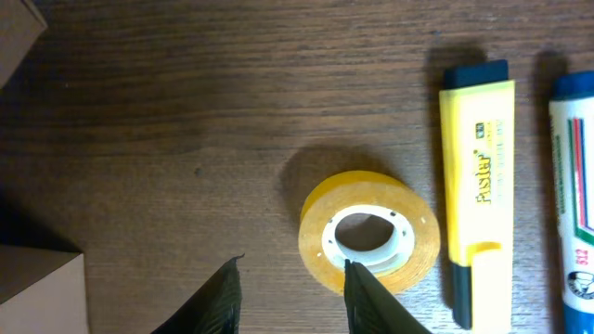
Input: Check whether the box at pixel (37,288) lies right of the TCP.
Output: no
Input: need to line up on the highlighter, how much each way
Give it in cm.
Output: right by 7; up by 1
Input: From the wrist camera, does the tape roll show up left or right of the gripper?
Output: right
Input: how far do the fingers have to go forward to get to the box
Give it in cm. Leave out the unit.
Output: 2
